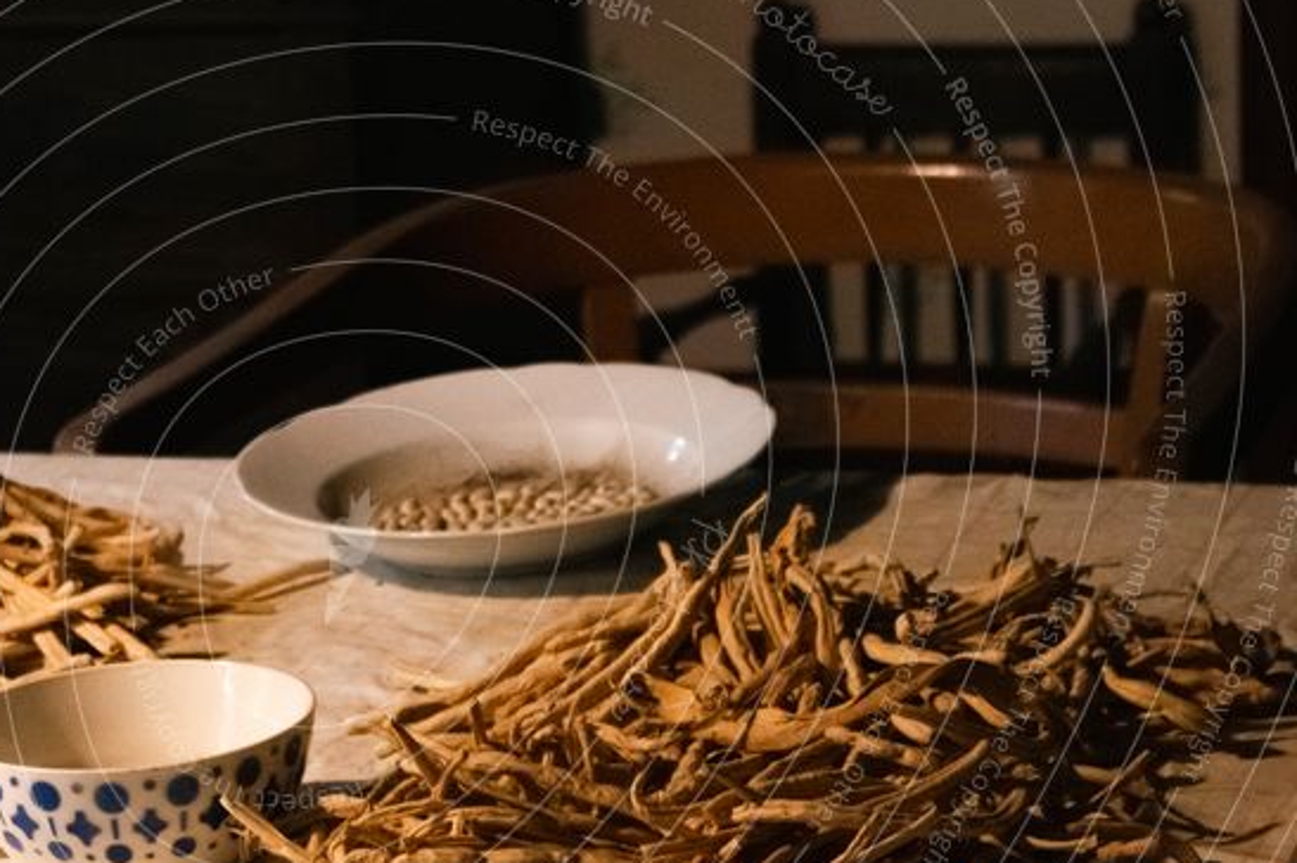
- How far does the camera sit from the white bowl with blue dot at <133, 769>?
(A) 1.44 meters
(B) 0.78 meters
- A
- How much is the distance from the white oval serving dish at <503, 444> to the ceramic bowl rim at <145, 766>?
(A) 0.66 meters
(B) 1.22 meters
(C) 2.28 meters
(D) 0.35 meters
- A
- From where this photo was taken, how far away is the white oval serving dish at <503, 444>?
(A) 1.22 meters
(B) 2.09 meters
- B
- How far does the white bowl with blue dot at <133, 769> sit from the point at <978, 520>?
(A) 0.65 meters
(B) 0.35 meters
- A
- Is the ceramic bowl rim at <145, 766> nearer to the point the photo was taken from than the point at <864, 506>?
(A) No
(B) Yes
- B
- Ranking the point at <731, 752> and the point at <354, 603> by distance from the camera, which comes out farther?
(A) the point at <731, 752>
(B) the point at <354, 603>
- B
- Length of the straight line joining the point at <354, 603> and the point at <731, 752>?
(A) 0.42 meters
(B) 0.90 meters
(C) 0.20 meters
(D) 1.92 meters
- A
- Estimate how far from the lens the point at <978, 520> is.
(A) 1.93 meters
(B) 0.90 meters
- A
